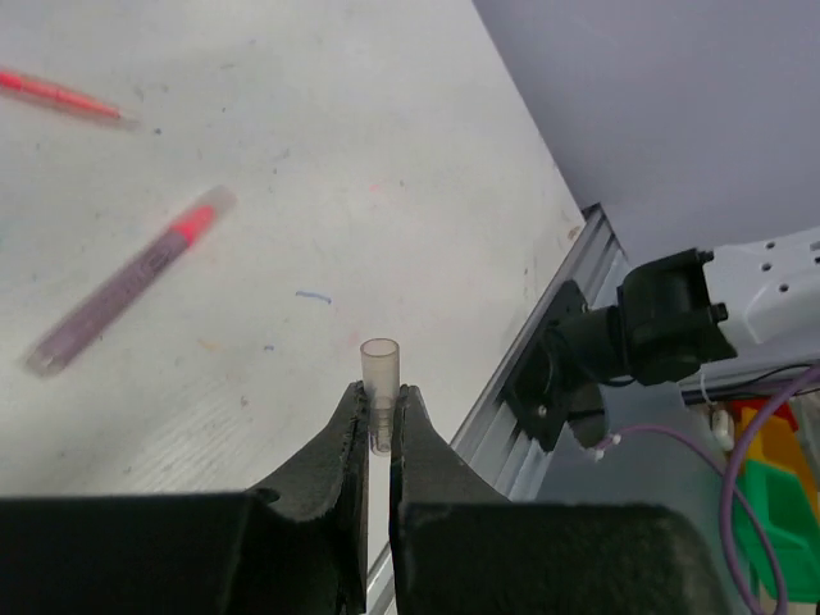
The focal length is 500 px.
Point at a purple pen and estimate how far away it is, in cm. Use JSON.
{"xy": [72, 336], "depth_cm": 19.4}
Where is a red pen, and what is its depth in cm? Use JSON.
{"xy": [23, 83], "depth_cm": 20.5}
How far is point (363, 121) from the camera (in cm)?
36.7
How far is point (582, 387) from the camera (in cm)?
43.2
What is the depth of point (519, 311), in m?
0.45
